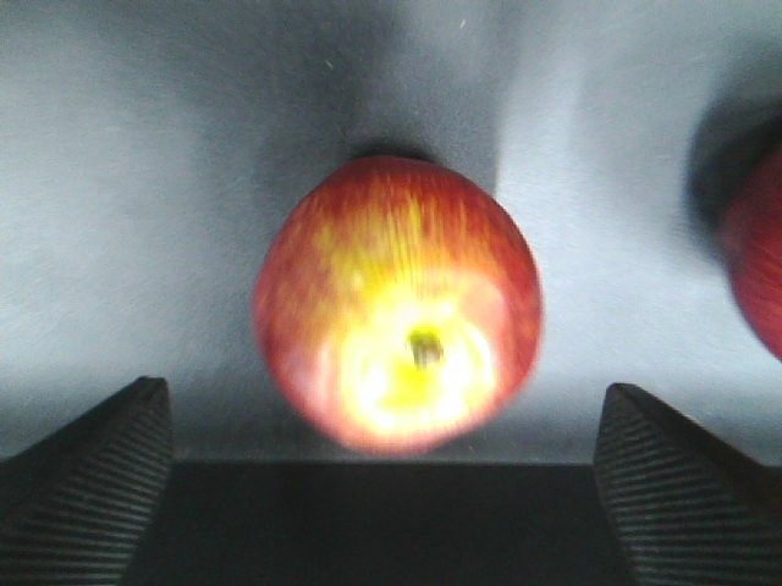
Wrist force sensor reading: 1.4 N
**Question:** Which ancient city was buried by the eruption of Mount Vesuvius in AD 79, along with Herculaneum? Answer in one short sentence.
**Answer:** The city was Pompeii.

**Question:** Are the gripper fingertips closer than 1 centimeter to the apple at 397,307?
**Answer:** No.

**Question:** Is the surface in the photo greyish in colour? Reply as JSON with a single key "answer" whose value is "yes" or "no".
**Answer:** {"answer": "yes"}

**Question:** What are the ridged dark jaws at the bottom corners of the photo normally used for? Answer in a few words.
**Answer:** Gripping objects

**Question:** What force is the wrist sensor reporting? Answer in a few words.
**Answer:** 1.4 N

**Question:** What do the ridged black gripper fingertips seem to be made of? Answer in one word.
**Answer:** Rubber

